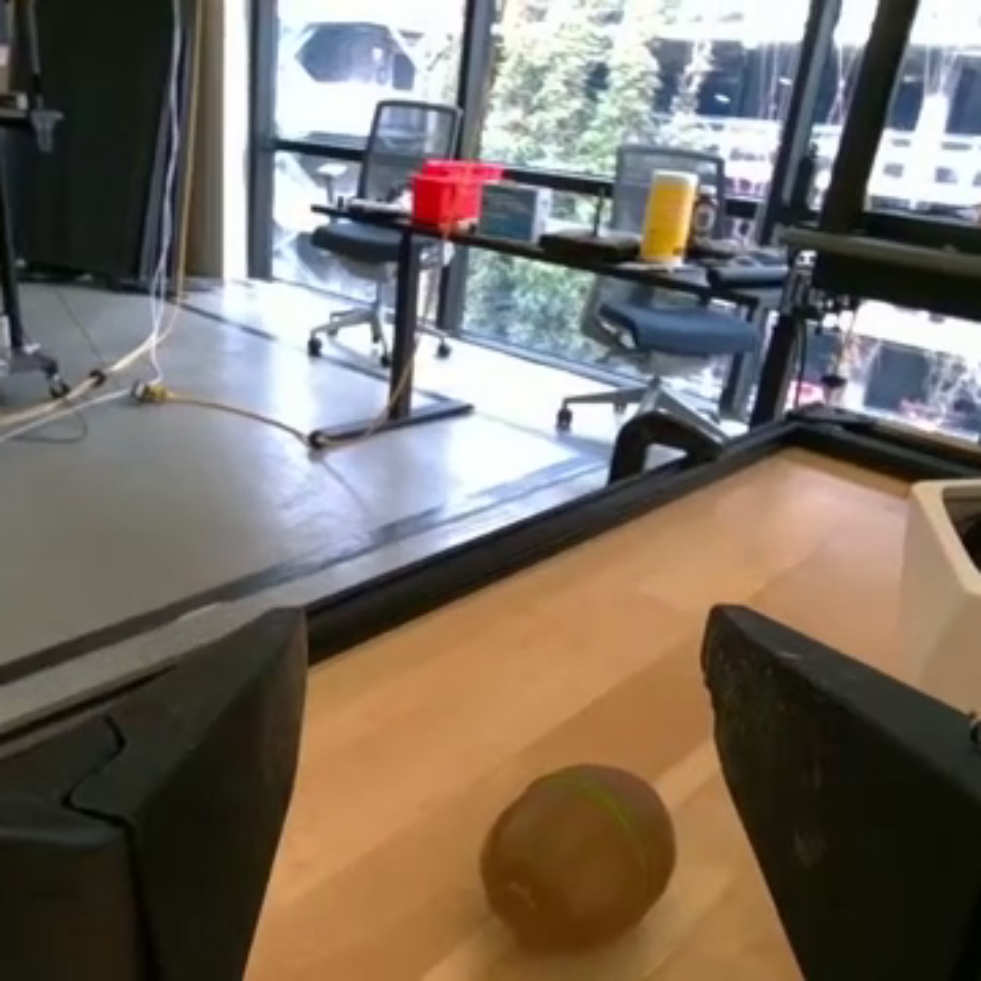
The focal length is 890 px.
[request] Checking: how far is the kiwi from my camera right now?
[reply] 262 mm
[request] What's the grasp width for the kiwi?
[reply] 63 mm
